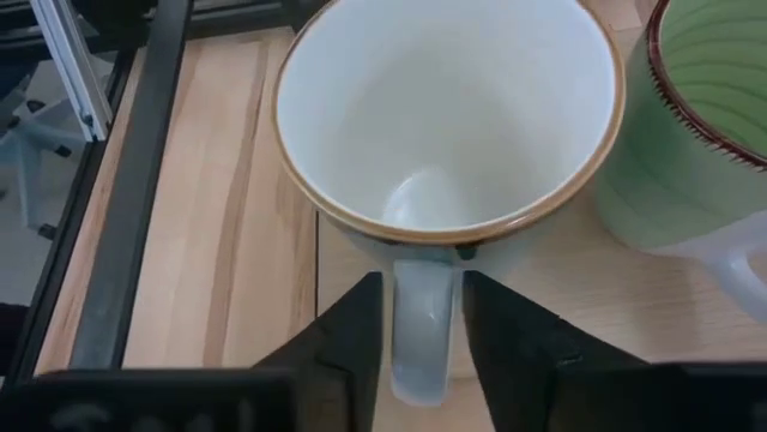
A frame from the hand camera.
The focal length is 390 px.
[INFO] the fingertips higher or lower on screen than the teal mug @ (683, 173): lower
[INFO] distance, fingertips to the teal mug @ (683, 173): 86 mm
